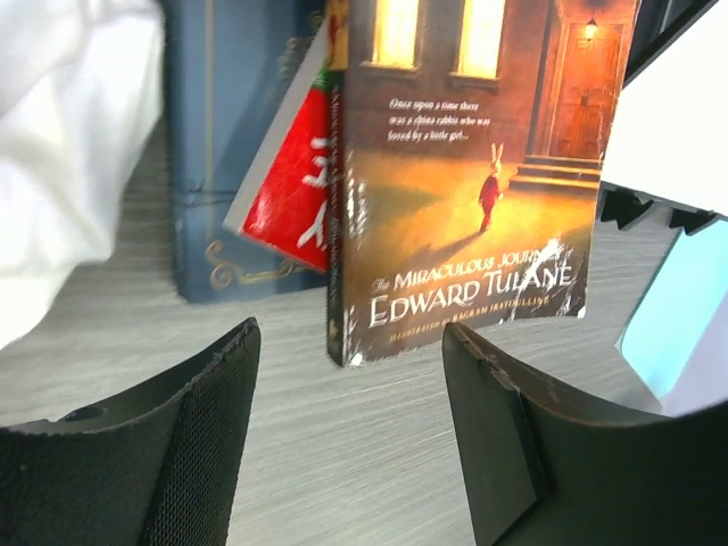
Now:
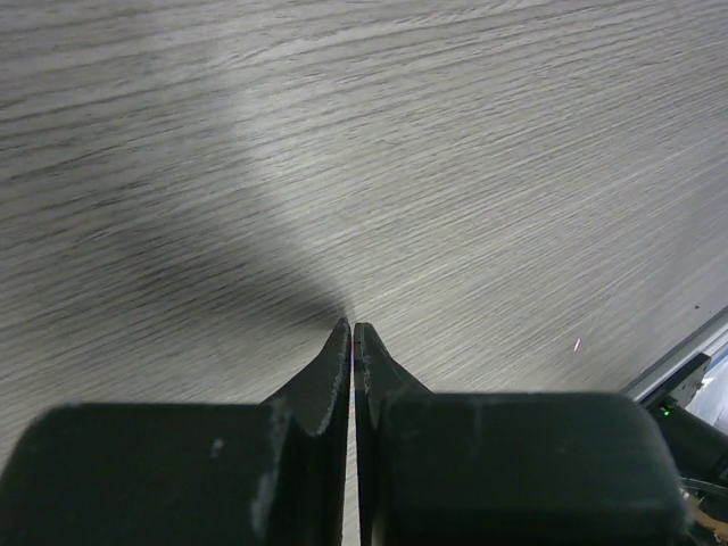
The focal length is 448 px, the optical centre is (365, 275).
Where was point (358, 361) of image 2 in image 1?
on the gripper
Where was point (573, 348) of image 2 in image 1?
out of view
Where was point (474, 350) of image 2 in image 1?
out of view
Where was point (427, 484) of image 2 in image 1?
on the gripper
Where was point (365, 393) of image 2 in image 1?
on the gripper
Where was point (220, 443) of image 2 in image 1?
on the gripper
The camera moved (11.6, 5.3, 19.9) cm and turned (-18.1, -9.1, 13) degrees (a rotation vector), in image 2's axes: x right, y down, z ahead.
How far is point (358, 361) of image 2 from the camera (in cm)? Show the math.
Match in image 1: it moves with the camera, so can't triangulate
Depth ≈ 10.9 cm
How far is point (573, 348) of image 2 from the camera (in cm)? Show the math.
Match in image 1: out of view, so can't triangulate
Depth ≈ 27.1 cm
